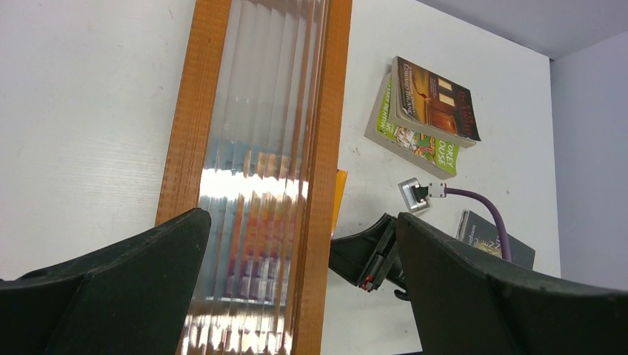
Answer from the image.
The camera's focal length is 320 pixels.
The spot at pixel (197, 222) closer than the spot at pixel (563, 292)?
no

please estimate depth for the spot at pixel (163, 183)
The camera is 17.5 centimeters from the spot at pixel (163, 183).

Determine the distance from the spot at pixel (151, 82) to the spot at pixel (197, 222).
Straight line: 39.4 centimeters.

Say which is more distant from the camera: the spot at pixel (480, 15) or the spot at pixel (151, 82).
The spot at pixel (480, 15), it's more distant.

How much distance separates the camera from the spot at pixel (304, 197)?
The depth is 21.1 centimeters.

